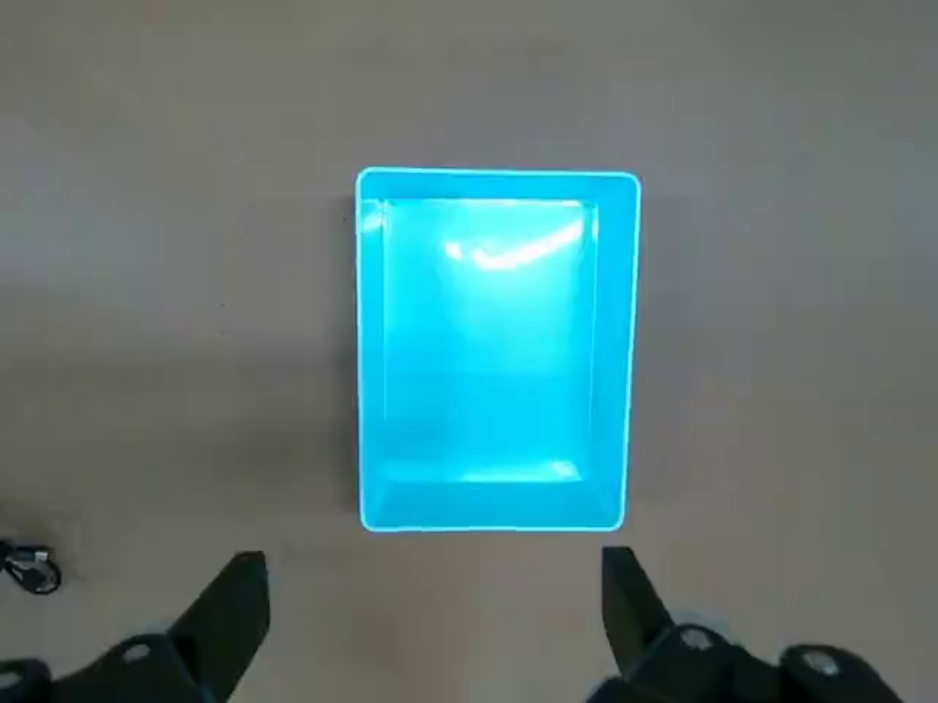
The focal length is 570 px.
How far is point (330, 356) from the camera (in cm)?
58.4
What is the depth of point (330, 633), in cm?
61.6
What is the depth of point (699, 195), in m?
0.575
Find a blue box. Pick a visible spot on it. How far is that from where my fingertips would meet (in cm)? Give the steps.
Where the fingertips would meet: at (439, 552), depth ≈ 15.6 cm
Blue box: at (500, 353), depth ≈ 59.1 cm
Forward = object depth - fingertip depth = 59.1 - 15.6 = 43.5 cm
Right of the fingertips ≈ 3.9 cm
Down from the fingertips ≈ -5.5 cm
Total distance = sqrt(forward^2 + right^2 + down^2) = sqrt(43.5^2 + 3.9^2 + (-5.5)^2) = 44.0 cm
